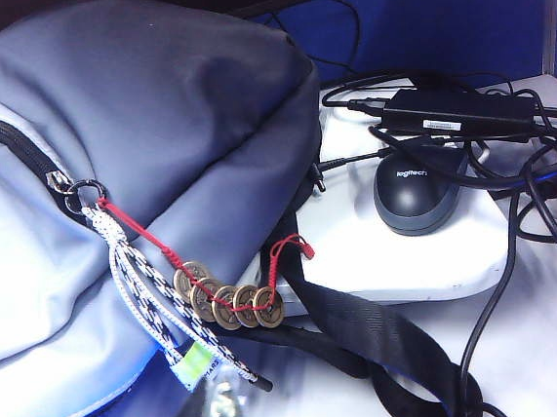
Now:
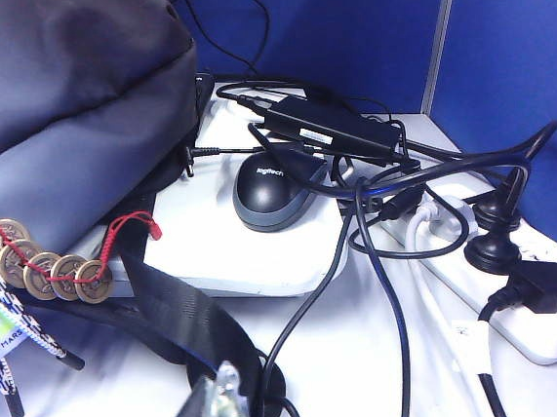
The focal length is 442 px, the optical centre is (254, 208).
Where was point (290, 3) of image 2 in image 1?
out of view
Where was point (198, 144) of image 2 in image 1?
[322, 158]
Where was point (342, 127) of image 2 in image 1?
[468, 109]
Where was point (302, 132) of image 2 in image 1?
[426, 123]
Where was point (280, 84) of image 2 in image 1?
[381, 78]
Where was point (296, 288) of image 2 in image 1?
[469, 289]
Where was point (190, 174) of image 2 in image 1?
[322, 189]
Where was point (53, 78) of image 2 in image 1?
[200, 128]
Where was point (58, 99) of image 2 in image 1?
[208, 146]
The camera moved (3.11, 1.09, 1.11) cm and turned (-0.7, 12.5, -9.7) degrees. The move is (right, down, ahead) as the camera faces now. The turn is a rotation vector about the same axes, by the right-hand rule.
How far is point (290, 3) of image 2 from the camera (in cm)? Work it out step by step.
Match in image 1: out of view, so can't triangulate
Depth ≈ 62.3 cm
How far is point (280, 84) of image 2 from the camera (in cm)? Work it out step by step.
Match in image 1: (381, 78)
Lens distortion: small
Corrected for the turn = (381, 78) rotated by (0.7, -12.5, 9.7) degrees = (301, 92)
Disparity in x = 301 − 280 = 21 px
Pixels from centre = 301 − 254 = 47 px
Depth = (focal length × move right − pixels from centre × move ahead) / disparity = (442 × 3.11 − 47 × 1.11) / 21 = (1374.62 − 52.17) / 21 = 1322.45 / 21 = 63.0 cm
